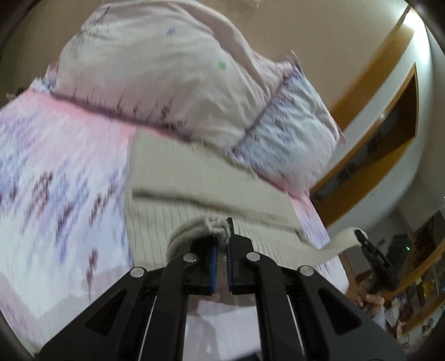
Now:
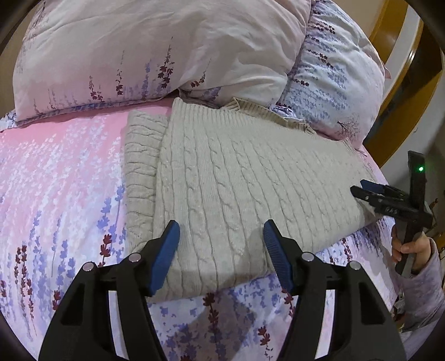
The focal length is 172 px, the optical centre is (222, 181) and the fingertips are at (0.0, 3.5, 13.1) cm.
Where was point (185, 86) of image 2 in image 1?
[174, 123]
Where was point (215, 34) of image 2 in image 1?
[201, 96]
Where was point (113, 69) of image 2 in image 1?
[136, 96]
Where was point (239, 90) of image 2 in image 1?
[206, 134]
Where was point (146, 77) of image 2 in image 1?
[153, 110]
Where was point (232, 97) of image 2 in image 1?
[200, 138]
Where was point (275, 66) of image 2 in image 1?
[236, 123]
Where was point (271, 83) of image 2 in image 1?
[229, 135]
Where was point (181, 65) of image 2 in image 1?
[176, 109]
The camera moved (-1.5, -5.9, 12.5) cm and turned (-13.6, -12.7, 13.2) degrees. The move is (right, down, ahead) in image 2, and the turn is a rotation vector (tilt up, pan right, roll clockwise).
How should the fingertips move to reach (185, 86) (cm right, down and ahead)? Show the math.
In image 1: (174, 123)
Lens distortion: too large to triangulate
Depth ≈ 21.6 cm
Right of the camera ≈ -5.3 cm
Down from the camera ≈ -13.7 cm
Offset = (right, down, depth) − fingertips = (-5.3, -13.7, 21.6) − (0.0, 3.5, 13.1) = (-5.3, -17.2, 8.5) cm
Between the fingers? no
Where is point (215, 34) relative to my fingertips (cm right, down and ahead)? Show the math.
In image 1: (201, 96)
Lens distortion: too large to triangulate
Depth ≈ 15.0 cm
Right of the camera ≈ -0.8 cm
Down from the camera ≈ -17.7 cm
Offset = (right, down, depth) − fingertips = (-0.8, -17.7, 15.0) − (0.0, 3.5, 13.1) = (-0.8, -21.2, 1.9) cm
Between the fingers? no
